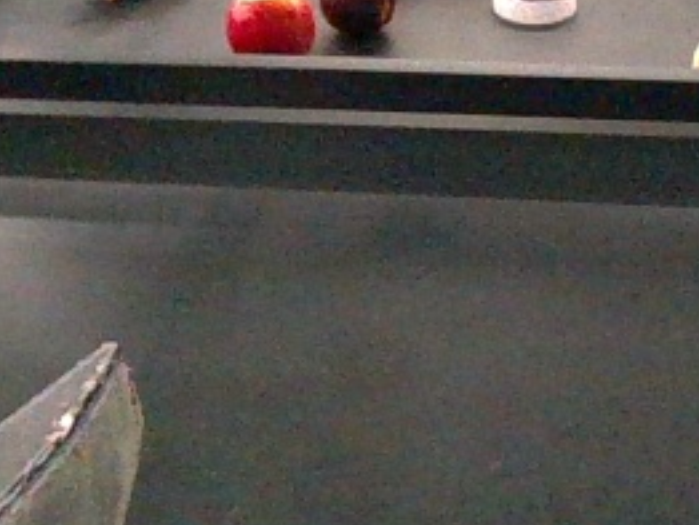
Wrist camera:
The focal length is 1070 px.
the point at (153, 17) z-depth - 1.24 m
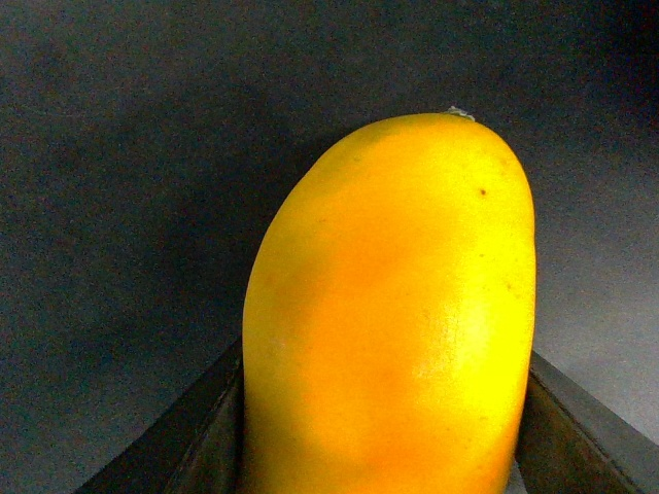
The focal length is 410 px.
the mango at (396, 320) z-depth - 0.07 m
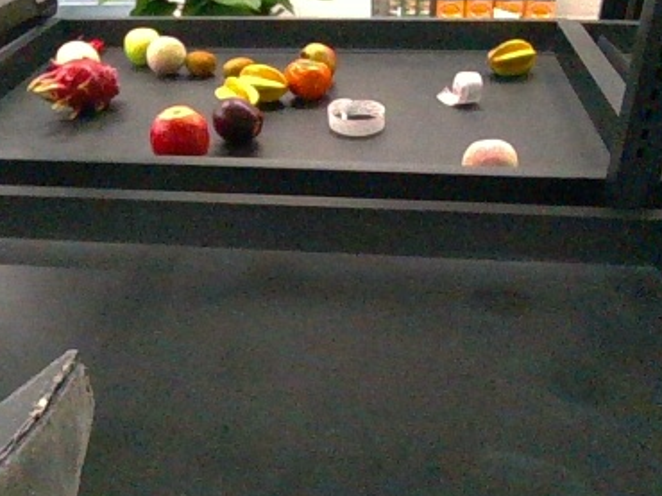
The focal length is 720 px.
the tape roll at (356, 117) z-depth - 1.22 m
